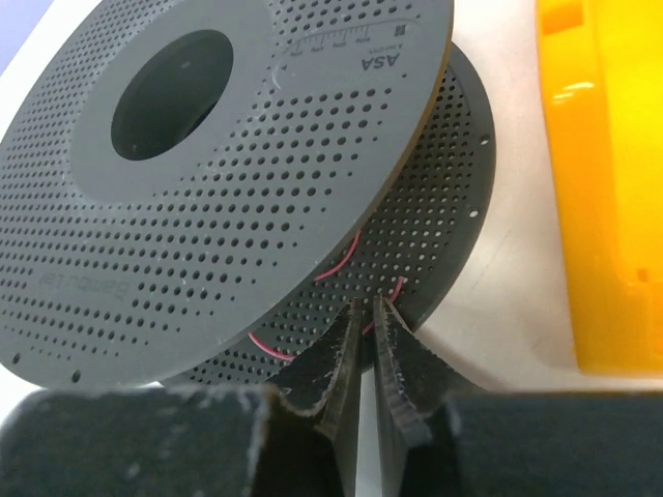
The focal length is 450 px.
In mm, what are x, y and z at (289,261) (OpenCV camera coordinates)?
(-9, 3, 102)

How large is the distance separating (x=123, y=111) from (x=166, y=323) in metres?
0.10

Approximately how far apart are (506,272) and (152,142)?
144 millimetres

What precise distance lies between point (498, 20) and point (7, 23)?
20.44 inches

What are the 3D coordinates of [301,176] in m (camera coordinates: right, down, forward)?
(-0.007, -0.018, 0.113)

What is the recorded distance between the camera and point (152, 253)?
12.7cm

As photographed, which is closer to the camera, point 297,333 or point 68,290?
point 68,290

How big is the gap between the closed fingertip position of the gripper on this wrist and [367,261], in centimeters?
2.4

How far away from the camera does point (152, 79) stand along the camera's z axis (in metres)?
0.18

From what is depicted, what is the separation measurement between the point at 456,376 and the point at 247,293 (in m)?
0.05

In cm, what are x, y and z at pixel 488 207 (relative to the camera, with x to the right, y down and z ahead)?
(5.6, -1.5, 15.5)

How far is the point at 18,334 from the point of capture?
0.14 m

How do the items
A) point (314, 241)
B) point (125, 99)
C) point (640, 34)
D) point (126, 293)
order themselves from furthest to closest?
point (125, 99)
point (640, 34)
point (126, 293)
point (314, 241)

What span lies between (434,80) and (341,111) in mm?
24

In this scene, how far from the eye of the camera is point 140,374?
0.367 ft

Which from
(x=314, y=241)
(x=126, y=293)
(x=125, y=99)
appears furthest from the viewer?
(x=125, y=99)

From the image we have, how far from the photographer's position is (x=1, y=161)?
197 millimetres

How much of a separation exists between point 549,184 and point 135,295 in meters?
0.13

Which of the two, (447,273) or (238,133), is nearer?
(238,133)

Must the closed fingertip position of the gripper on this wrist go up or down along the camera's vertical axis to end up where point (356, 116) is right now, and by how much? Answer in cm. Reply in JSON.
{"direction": "up", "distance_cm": 5.2}

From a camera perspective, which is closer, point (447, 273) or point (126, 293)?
point (126, 293)

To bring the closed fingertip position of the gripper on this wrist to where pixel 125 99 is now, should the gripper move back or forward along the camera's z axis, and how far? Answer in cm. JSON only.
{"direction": "forward", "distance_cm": 2.8}

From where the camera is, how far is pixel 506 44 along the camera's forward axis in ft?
0.59

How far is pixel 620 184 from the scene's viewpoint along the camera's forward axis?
133 millimetres

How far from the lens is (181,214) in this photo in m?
0.13

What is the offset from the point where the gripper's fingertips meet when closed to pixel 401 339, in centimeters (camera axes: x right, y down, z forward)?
(0.4, 0.2, -4.7)

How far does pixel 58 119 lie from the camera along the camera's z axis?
187mm
